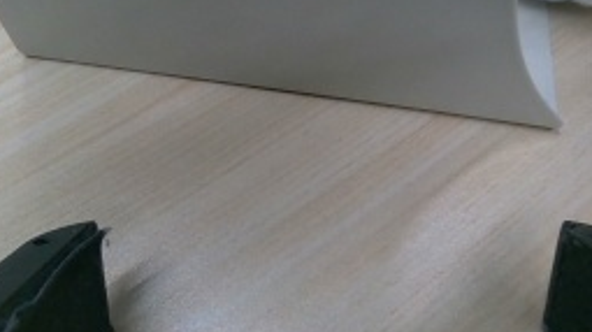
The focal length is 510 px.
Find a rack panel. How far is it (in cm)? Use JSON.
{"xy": [247, 5], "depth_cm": 10.7}
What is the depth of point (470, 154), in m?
0.12
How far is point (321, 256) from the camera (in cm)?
11.0
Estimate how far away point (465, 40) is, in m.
0.10
